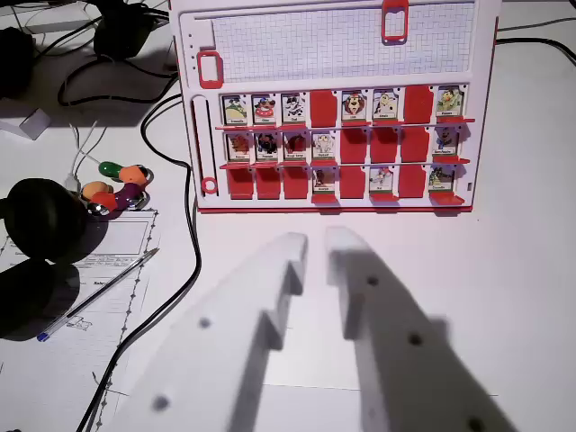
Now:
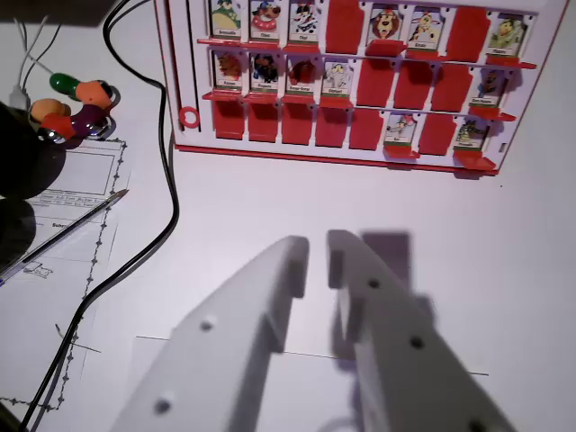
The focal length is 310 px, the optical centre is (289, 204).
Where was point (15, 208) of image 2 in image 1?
[63, 271]
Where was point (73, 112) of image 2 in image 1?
[115, 190]
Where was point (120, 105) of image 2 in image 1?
[153, 182]
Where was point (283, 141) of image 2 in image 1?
[286, 197]
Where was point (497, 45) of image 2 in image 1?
[444, 109]
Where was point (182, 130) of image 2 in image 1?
[203, 195]
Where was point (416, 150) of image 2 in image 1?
[397, 195]
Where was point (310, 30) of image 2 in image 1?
[299, 113]
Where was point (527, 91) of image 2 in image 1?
[477, 140]
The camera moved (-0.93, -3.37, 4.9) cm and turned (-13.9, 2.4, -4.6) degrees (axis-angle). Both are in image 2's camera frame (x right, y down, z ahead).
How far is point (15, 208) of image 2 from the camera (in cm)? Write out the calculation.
In image 1: (63, 271)
Lens distortion: small
Corrected for the turn = (63, 271) rotated by (13.9, -2.4, 4.6) degrees = (45, 177)
Disparity in y = 177 − 208 = -31 px
Pixels from centre = 177 − 204 = -27 px
Depth = (focal length × move down − pixels from centre × move ahead) / disparity = (310 × (-3.37) − (-27) × 4.9) / (-31) = (-1044.7 − (-132.3)) / (-31) = -912.4 / (-31) = 29.4 cm
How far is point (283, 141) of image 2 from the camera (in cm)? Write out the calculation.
In image 1: (286, 197)
Lens distortion: small
Corrected for the turn = (286, 197) rotated by (13.9, -2.4, 4.6) degrees = (276, 119)
Disparity in y = 119 − 141 = -22 px
Pixels from centre = 119 − 204 = -85 px
Depth = (focal length × move down − pixels from centre × move ahead) / disparity = (310 × (-3.37) − (-85) × 4.9) / (-22) = (-1044.7 − (-416.5)) / (-22) = -628.2 / (-22) = 28.6 cm
